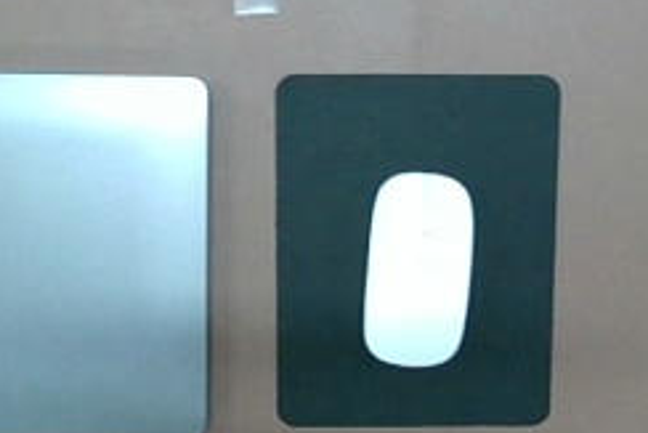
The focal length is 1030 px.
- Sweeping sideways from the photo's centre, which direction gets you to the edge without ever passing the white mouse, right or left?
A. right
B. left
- B. left
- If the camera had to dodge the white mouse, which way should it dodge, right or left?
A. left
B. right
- A. left
